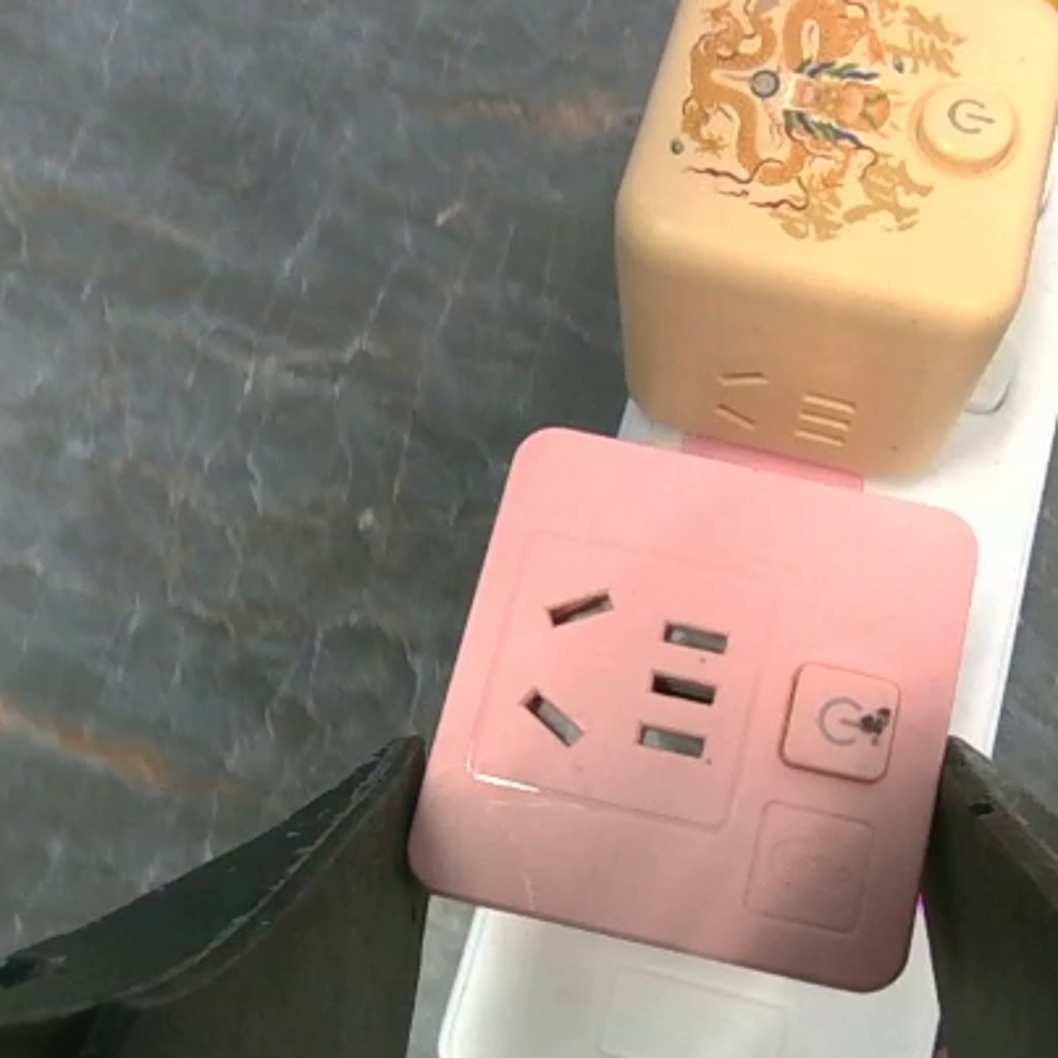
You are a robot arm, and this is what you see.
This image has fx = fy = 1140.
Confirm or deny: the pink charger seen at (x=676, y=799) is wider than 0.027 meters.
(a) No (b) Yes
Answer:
b
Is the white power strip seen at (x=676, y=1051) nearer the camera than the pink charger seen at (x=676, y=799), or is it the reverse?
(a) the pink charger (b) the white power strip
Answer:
a
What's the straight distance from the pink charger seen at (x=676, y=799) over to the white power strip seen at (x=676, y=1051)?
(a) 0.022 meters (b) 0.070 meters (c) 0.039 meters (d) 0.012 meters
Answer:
b
